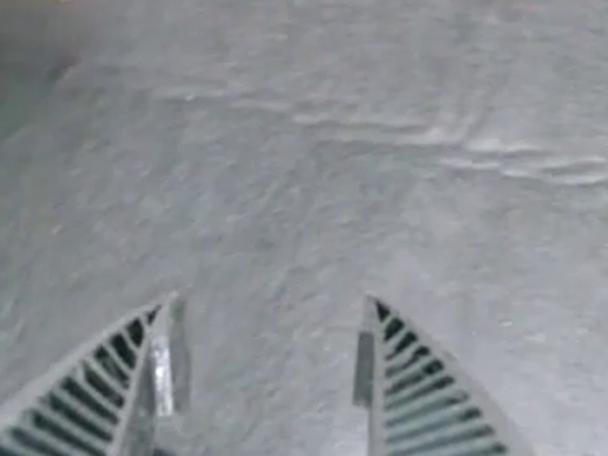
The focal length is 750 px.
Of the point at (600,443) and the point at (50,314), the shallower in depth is the point at (50,314).
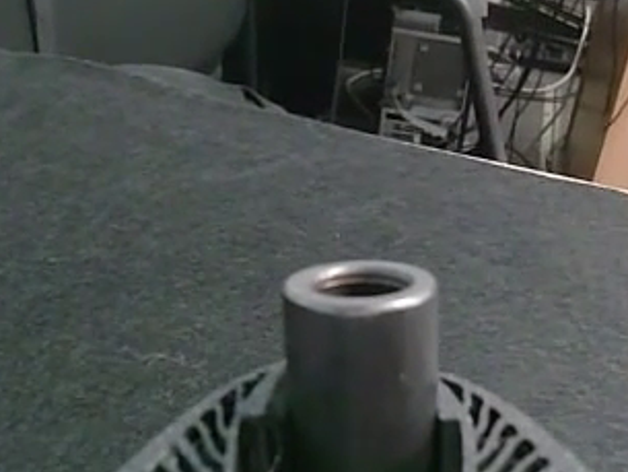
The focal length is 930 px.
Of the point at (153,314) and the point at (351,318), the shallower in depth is the point at (351,318).
